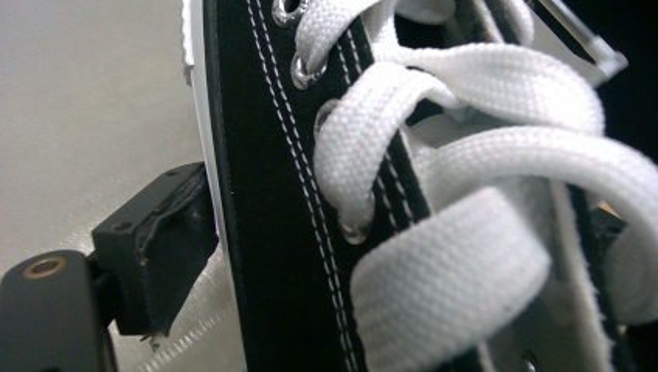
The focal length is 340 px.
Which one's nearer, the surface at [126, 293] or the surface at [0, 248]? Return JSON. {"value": "surface at [126, 293]"}
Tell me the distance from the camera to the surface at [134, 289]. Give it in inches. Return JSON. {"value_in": 2.8}
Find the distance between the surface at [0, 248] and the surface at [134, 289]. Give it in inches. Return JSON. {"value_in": 12.6}
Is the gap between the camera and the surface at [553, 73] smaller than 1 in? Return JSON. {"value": false}
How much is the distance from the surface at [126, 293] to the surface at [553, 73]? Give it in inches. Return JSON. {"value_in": 3.7}
